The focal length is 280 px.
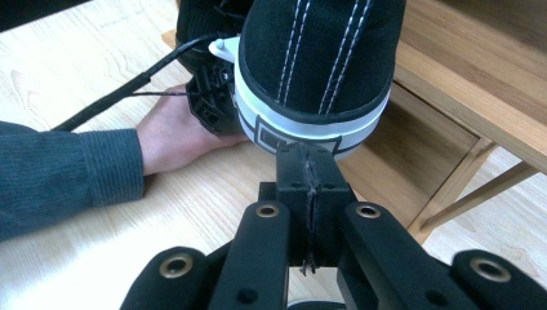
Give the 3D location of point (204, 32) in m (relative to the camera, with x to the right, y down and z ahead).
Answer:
(-0.085, -0.151, 0.347)

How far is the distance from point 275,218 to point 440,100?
14.0 cm

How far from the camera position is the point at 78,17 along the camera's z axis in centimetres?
47.1

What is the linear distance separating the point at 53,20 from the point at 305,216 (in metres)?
0.59

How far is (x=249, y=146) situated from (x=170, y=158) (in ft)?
0.34

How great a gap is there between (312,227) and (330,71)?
0.255 feet

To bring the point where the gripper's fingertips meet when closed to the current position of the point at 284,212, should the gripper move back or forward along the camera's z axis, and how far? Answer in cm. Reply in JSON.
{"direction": "back", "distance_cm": 3.9}

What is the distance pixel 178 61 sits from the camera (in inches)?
15.45

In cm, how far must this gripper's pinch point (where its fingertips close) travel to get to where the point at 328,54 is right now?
5.5

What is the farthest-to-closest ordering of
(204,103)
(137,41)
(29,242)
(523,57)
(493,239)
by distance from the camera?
(137,41) > (493,239) > (29,242) > (204,103) > (523,57)

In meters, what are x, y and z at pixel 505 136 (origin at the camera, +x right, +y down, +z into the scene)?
(0.122, -0.010, 0.146)

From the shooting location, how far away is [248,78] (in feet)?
0.50

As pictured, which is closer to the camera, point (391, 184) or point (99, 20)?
point (391, 184)

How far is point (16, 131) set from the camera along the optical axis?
24.1 cm

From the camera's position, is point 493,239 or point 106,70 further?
point 106,70

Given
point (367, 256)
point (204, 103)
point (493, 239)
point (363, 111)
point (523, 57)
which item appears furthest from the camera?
point (493, 239)

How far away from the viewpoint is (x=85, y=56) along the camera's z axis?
42.6 centimetres

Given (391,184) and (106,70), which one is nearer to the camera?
(391,184)

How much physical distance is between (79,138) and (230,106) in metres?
0.14

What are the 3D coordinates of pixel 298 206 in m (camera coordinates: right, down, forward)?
(0.007, 0.015, 0.082)

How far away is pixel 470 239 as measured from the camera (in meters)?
0.31

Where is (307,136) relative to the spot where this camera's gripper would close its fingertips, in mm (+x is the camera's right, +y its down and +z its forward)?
(10, -16, 39)

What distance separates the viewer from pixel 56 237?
287 millimetres

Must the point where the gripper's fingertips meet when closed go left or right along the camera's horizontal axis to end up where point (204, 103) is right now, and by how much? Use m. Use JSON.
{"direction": "left", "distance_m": 0.072}

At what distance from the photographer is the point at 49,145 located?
0.23 metres

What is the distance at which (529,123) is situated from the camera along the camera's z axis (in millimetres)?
147

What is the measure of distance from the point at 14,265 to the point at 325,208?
0.34m
